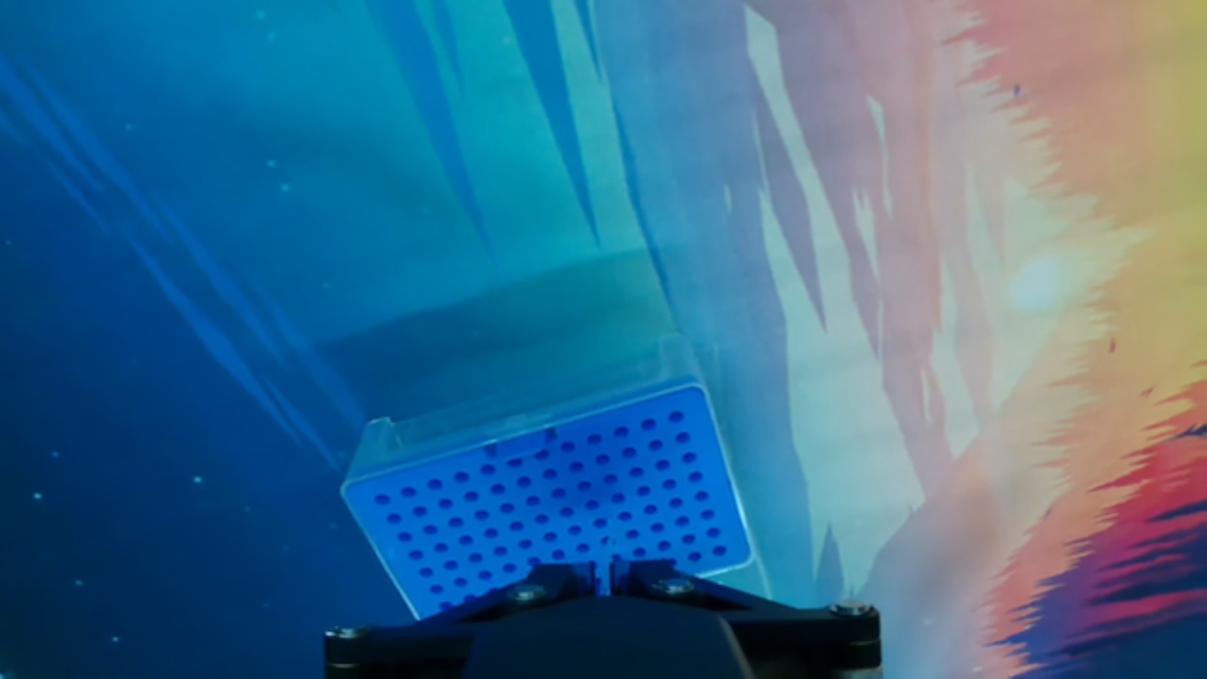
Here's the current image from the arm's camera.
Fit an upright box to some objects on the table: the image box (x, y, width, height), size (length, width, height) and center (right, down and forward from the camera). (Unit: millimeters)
- blue pipette tip box: [343, 343, 409, 274], [125, 79, 34], [-18, 52, 302] mm

